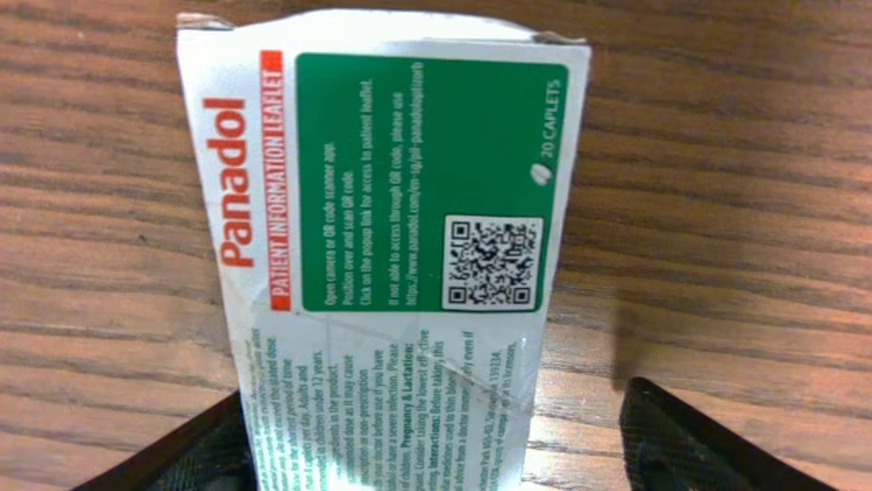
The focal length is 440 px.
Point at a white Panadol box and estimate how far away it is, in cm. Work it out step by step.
Location: (386, 120)
Edges: (215, 250), (557, 250)
Span in the image = 557 - 215 = 342 px
Real span ≈ 4.7 cm
Distance = focal length * real span / span in the image = 440 * 4.7 / 342 = 6.0 cm
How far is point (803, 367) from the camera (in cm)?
10.0
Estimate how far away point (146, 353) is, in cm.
10.1
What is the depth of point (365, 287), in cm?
6.2
